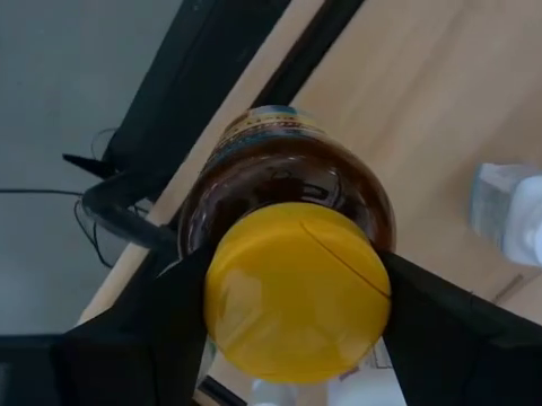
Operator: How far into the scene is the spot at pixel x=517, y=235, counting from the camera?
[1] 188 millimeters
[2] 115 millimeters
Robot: 1
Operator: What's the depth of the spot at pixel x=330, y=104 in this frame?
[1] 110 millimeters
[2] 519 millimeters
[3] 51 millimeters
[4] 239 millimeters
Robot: 4
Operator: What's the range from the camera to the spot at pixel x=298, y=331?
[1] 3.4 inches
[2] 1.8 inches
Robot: 1
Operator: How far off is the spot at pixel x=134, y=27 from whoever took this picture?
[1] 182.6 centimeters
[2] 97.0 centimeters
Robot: 2
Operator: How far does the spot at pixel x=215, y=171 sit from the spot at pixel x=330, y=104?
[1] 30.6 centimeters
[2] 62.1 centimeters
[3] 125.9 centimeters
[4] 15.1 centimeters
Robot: 4
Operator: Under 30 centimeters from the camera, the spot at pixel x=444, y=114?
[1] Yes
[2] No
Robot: 1
